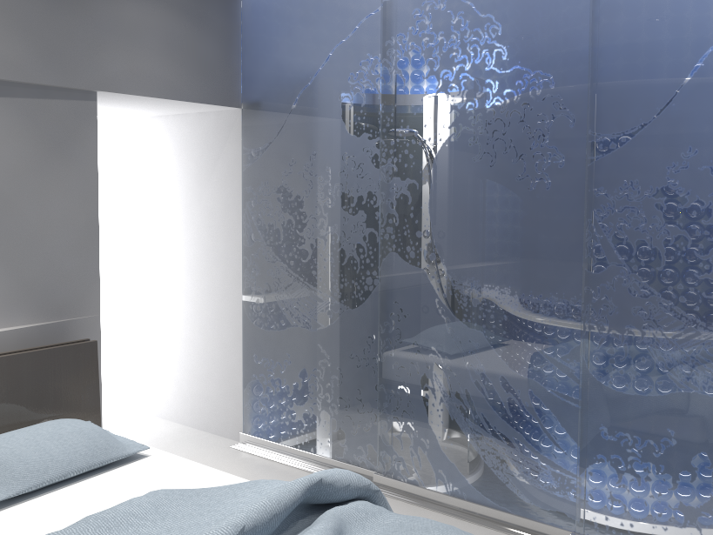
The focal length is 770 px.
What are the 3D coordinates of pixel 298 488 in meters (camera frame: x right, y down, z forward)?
(-0.18, 0.70, 2.46)

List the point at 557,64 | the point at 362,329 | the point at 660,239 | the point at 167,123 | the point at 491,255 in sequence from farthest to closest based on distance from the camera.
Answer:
the point at 167,123
the point at 362,329
the point at 491,255
the point at 557,64
the point at 660,239

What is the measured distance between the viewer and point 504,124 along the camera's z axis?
3.40 m

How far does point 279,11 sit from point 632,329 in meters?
2.51

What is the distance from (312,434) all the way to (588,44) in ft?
8.11

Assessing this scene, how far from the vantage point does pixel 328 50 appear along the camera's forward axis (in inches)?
158

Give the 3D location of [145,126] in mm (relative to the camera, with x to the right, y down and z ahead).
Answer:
(-1389, -930, 5051)

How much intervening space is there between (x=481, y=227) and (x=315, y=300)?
1.11 meters

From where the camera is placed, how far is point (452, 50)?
353cm

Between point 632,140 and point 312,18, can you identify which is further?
point 312,18

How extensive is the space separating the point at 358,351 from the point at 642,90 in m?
1.89

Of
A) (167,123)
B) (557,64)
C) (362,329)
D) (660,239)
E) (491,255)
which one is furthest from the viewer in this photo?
(167,123)

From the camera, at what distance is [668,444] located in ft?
10.0

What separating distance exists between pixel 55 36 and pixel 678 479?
3272mm

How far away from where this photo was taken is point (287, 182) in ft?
14.0

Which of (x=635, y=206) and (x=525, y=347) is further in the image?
(x=525, y=347)

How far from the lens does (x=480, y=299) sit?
3.54 meters

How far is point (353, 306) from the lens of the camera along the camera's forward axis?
4.04m

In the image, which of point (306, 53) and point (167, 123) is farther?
point (167, 123)

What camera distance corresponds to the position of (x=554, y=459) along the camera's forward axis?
133 inches

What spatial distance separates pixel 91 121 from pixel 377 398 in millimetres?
1984

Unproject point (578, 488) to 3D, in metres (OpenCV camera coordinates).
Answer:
(0.94, 0.93, 3.30)

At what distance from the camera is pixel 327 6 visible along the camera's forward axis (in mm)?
4000
